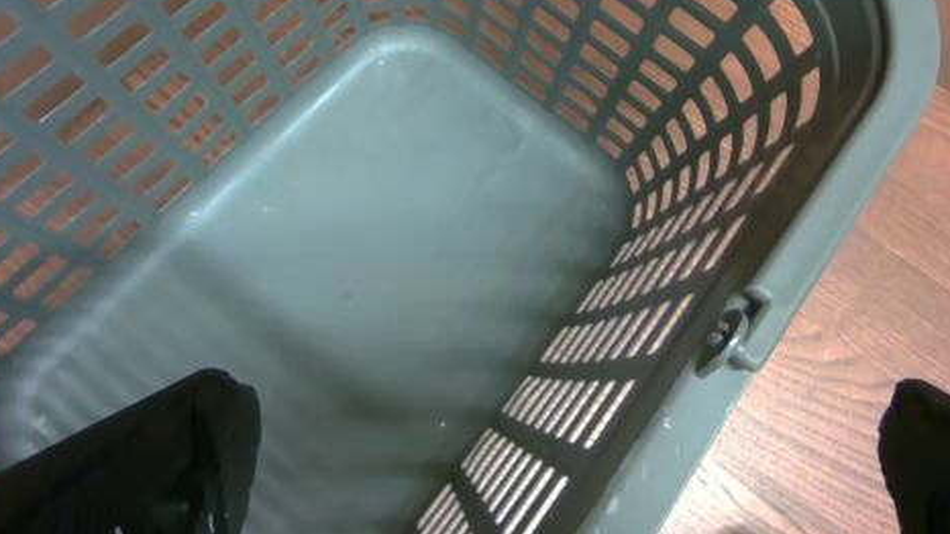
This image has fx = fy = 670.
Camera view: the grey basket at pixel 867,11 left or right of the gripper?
right
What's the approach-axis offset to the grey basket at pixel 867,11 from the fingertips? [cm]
16.1
